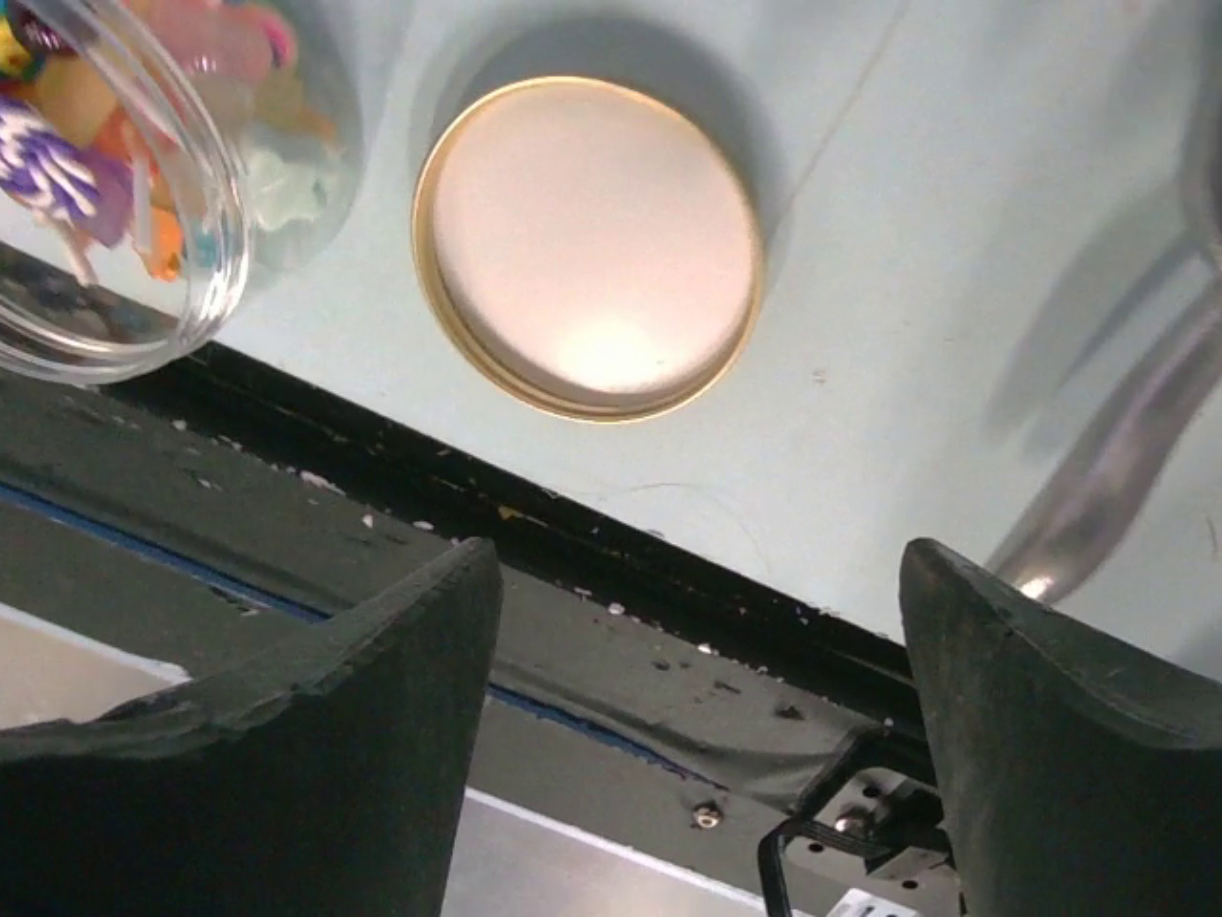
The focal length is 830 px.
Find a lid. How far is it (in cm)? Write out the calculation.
Position in the image: (585, 220)
Opposite edges: (459, 118), (717, 376)
Size in the image = sqrt((717 - 459)**2 + (376 - 118)**2) = 365 px
Actual size ~ 8.8 cm
Depth = focal length * actual size / size in the image = 830 * 8.8 / 365 = 20.0 cm
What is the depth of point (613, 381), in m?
0.22
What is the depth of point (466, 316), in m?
0.22
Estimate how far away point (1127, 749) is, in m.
0.07
